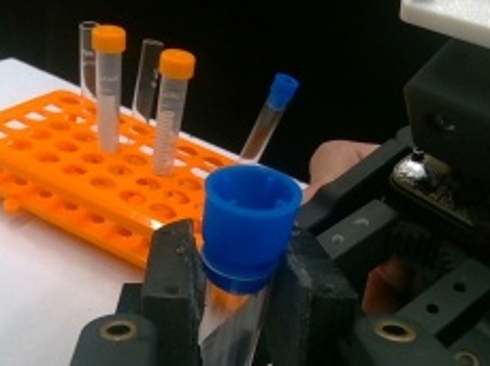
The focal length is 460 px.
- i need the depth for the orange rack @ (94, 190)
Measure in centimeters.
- 29.5 cm.
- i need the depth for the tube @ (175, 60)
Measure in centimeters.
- 27.4 cm.
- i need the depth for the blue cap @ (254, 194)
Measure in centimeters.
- 9.3 cm.
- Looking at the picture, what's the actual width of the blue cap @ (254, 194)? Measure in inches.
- 0.6 in.
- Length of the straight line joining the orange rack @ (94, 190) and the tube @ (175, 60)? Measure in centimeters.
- 9.3 cm.
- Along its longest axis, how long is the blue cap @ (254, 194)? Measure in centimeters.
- 2.5 cm.
